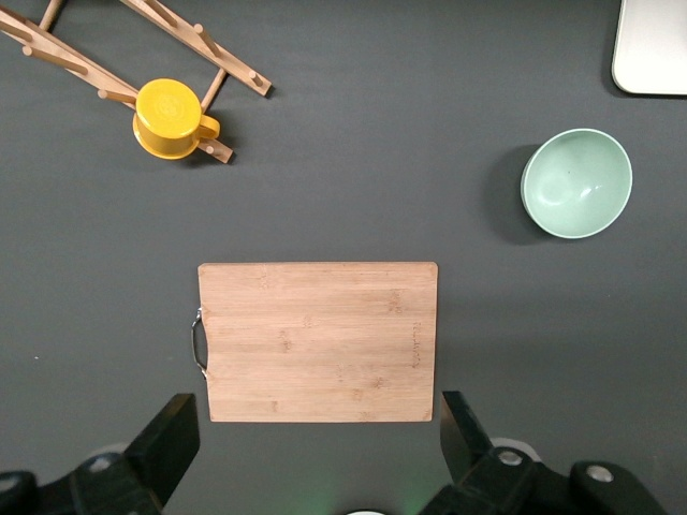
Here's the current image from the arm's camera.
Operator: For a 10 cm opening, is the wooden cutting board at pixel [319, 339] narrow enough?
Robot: nope
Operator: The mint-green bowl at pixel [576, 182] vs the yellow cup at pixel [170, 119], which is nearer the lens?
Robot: yellow cup
